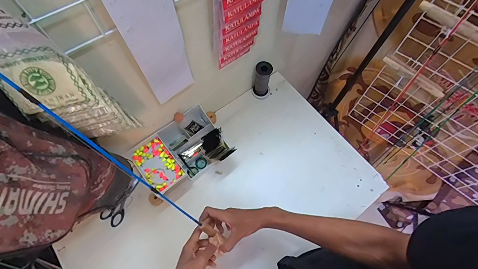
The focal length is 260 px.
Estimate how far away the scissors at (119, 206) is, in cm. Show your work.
Edges: (100, 219), (138, 181)
True size parallel to the image plane ~ 14.7 cm
Size in the image = sqrt((138 - 100)**2 + (219 - 181)**2) = 54 px
Distance from the camera = focal length * true size / size in the image = 260 * 14.7 / 54 = 70.8 cm
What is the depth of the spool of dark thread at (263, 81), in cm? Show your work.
Edges: (265, 61), (258, 96)
True size parallel to the image plane ~ 11.3 cm
Size in the image = sqrt((265 - 258)**2 + (96 - 61)**2) = 36 px
Distance from the camera = focal length * true size / size in the image = 260 * 11.3 / 36 = 81.6 cm
